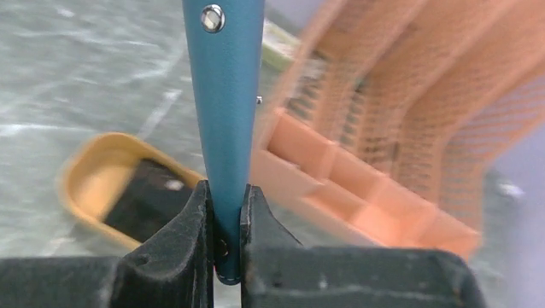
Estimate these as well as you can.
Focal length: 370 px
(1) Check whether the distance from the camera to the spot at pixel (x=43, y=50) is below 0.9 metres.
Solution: Yep
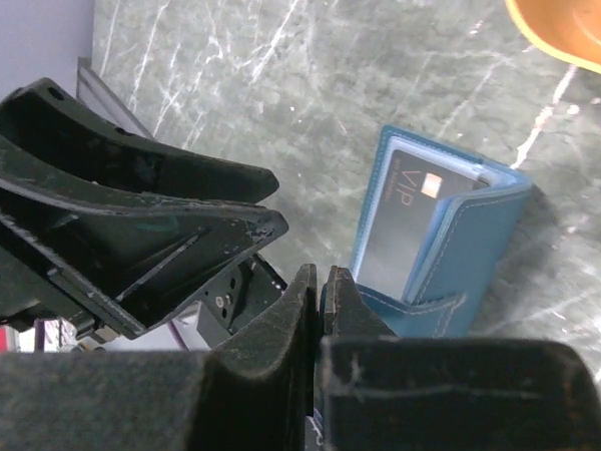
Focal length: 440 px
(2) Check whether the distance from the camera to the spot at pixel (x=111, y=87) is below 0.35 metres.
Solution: Nope
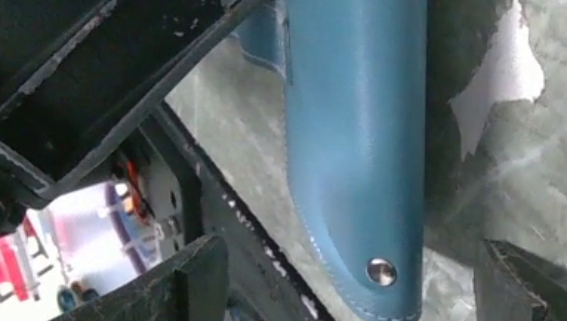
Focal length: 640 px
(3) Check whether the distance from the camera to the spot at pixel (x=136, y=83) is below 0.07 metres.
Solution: Nope
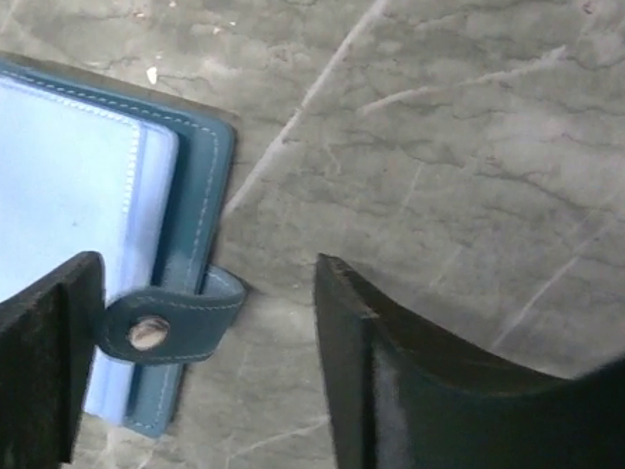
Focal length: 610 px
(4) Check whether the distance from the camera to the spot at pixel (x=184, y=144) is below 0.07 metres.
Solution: Nope
